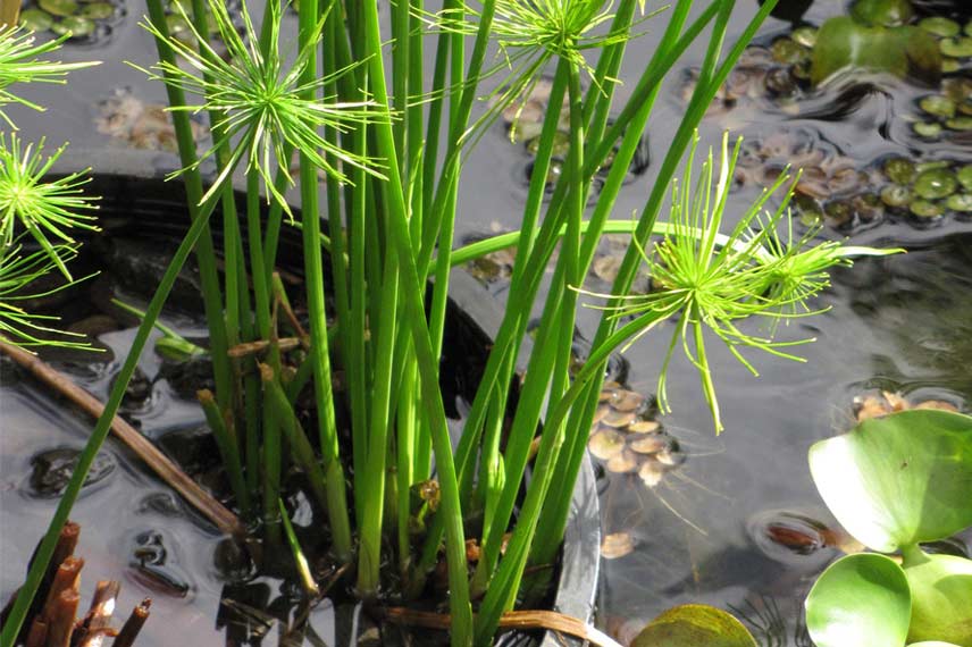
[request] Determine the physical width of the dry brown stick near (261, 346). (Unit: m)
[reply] 0.007
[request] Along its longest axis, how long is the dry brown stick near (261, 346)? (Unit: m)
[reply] 0.044
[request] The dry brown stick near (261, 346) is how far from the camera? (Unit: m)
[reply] 0.918
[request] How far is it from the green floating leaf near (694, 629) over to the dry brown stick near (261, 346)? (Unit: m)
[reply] 0.310
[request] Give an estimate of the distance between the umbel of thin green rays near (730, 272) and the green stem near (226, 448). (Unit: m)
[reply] 0.377
